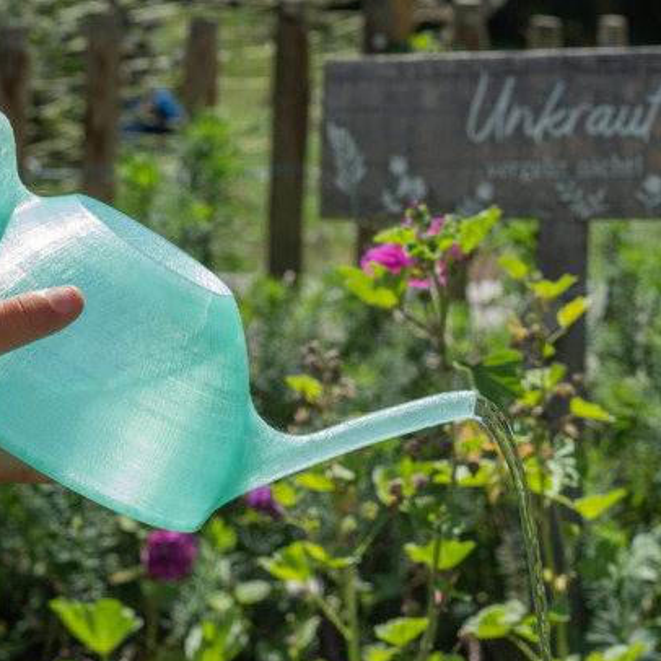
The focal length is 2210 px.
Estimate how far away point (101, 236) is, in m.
0.957
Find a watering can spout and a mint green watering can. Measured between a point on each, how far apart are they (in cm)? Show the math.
Watering can spout: pixel (342, 437), depth ≈ 96.8 cm
Mint green watering can: pixel (124, 357), depth ≈ 94.8 cm
Difference across the image ≈ 10.1 cm
Depth difference = 96.8 − 94.8 = 2.0 cm
Total distance = √(difference across the image² + depth difference²) = √(10.1² + 2.0²) = 10.3 cm
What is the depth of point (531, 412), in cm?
137.8
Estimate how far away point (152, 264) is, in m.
0.952
